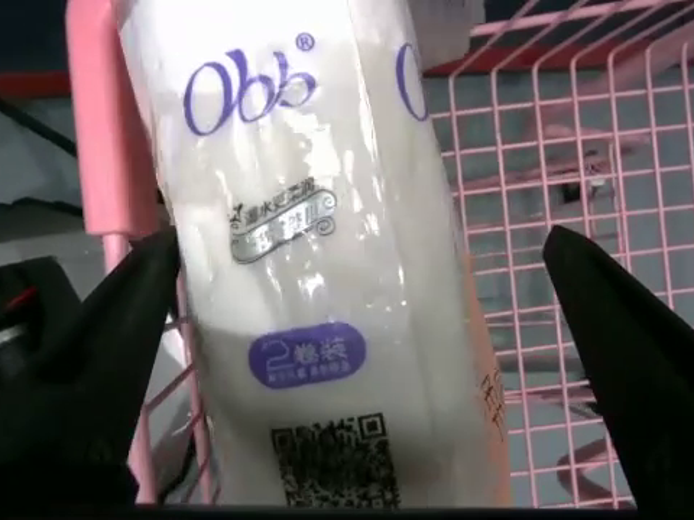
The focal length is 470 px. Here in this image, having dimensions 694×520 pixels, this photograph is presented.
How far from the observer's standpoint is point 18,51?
711 millimetres

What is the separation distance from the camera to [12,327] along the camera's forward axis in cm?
60.7

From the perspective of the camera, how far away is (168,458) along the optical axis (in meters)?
0.601

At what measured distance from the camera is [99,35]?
12.6 centimetres

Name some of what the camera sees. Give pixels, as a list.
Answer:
- white wrapped pack (311, 289)

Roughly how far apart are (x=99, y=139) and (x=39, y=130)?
0.708m

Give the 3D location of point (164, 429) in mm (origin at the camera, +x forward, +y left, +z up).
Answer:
(597, 240, -222)

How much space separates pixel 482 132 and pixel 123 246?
80.2 cm

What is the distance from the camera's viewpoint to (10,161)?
76.3cm

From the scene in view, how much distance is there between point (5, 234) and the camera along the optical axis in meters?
0.587

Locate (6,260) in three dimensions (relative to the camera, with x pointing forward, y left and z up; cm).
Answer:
(58.6, 44.6, -0.1)

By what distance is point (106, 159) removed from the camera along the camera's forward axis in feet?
0.409

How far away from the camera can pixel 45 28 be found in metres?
0.709
